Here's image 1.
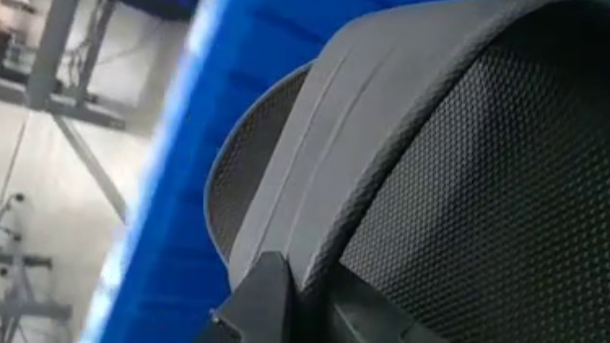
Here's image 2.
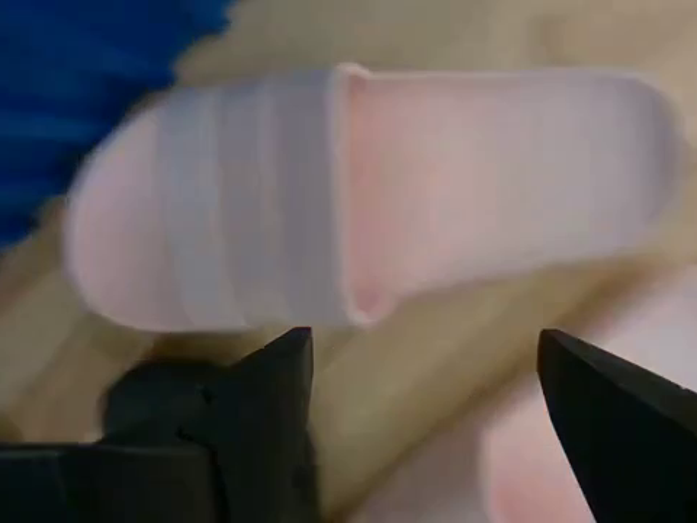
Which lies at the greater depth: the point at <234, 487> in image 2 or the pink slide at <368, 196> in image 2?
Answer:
pink slide at <368, 196> in image 2
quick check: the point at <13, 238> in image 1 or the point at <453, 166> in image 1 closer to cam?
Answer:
point at <453, 166> in image 1
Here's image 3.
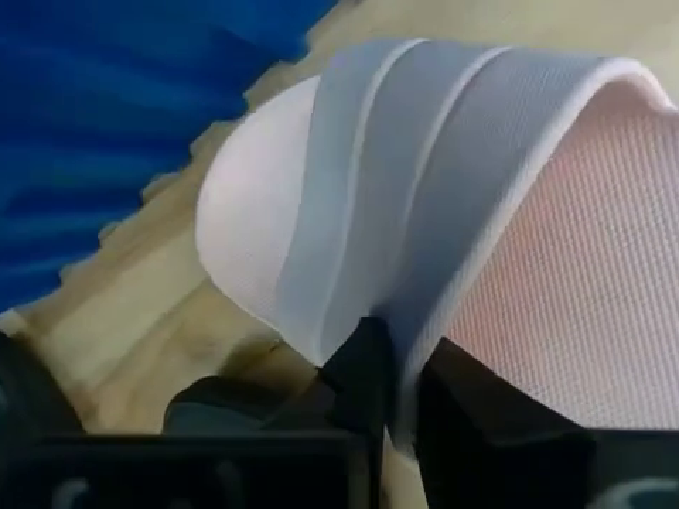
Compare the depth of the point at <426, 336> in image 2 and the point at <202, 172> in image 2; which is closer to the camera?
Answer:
point at <202, 172> in image 2
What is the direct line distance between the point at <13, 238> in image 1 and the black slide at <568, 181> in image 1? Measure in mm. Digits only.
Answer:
4559
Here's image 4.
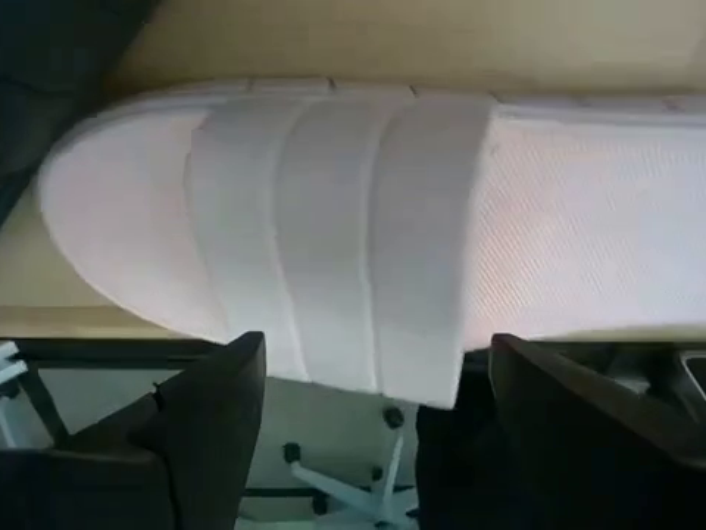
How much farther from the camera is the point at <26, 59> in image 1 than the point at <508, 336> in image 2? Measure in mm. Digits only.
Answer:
2380
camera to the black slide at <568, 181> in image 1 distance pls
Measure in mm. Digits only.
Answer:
138
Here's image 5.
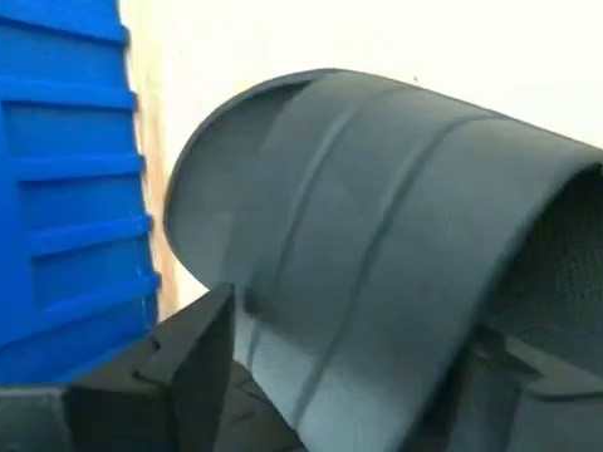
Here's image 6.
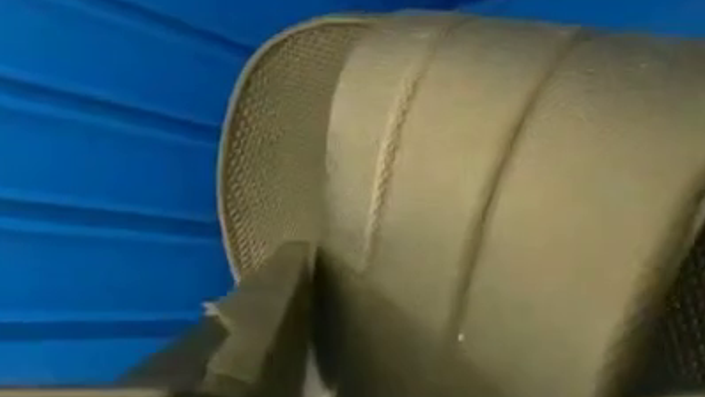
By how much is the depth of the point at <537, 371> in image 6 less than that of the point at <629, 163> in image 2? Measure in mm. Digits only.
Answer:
139
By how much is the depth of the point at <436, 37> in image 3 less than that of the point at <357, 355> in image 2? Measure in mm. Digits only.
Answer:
82
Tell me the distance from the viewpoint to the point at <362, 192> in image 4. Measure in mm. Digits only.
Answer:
118
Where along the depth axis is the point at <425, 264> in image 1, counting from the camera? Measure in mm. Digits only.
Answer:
148
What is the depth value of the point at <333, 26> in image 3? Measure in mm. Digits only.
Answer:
160
